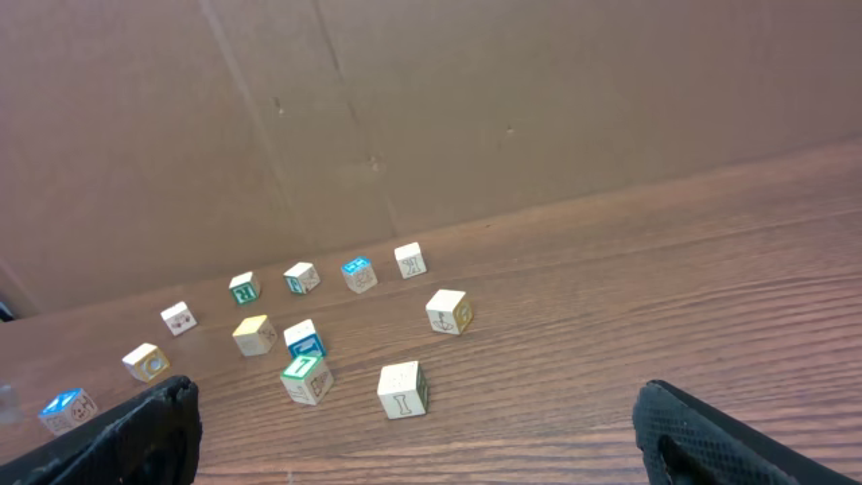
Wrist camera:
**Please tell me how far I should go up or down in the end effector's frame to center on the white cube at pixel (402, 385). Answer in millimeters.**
down by 164 millimeters

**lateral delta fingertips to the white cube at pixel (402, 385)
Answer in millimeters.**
left by 20 millimeters

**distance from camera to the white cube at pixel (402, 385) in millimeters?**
328 millimeters

